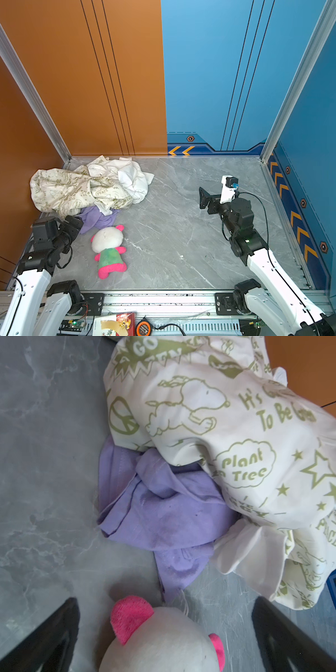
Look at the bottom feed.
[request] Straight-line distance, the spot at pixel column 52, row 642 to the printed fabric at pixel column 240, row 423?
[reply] Approx. 15.0 cm
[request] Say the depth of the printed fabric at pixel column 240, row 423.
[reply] Approx. 13.0 cm
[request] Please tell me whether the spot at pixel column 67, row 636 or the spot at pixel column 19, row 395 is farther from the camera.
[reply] The spot at pixel column 19, row 395
